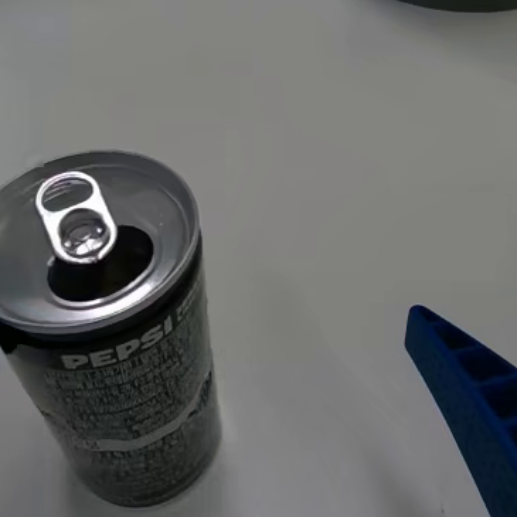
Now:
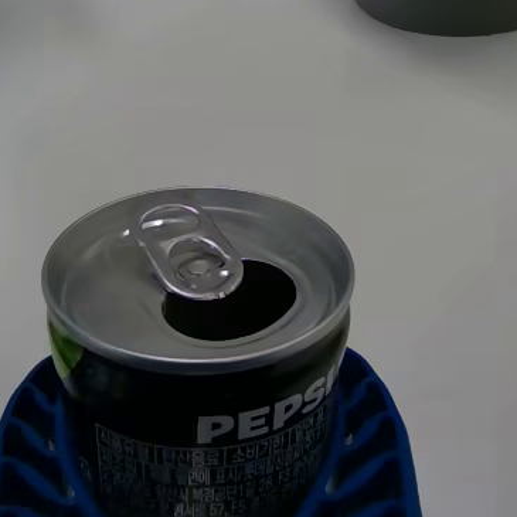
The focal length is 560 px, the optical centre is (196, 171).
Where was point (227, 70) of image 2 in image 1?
[233, 25]
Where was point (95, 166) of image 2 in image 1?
[99, 100]
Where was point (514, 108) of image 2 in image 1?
[509, 79]
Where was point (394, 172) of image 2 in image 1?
[391, 125]
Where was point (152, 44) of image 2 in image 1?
out of view
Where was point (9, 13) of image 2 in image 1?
out of view
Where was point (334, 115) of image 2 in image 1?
[336, 72]
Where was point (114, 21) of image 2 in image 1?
out of view
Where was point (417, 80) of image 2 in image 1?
[417, 48]
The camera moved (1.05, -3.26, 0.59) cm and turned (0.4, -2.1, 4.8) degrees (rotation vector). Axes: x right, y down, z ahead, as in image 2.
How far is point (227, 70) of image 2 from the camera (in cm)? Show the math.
Match in image 1: (233, 25)
Lens distortion: small
Corrected for the turn = (233, 25) rotated by (-0.4, 2.1, -4.8) degrees = (241, 25)
Parallax in y = 25 - 70 = -45 px
Pixels from centre = 25 - 171 = -146 px
Depth = (focal length × move down - pixels from centre × move ahead) / parallax = (560 × (-3.26) - (-146) × 0.59) / (-45) = (-1825.6 - (-86.14)) / (-45) = -1739.46 / (-45) = 38.7 cm
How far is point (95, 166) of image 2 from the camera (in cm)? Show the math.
Match in image 1: (99, 100)
Lens distortion: small
Corrected for the turn = (99, 100) rotated by (-0.4, 2.1, -4.8) degrees = (115, 112)
Parallax in y = 112 - 166 = -54 px
Pixels from centre = 112 - 171 = -59 px
Depth = (focal length × move down - pixels from centre × move ahead) / parallax = (560 × (-3.26) - (-59) × 0.59) / (-54) = (-1825.6 - (-34.81)) / (-54) = -1790.79 / (-54) = 33.2 cm
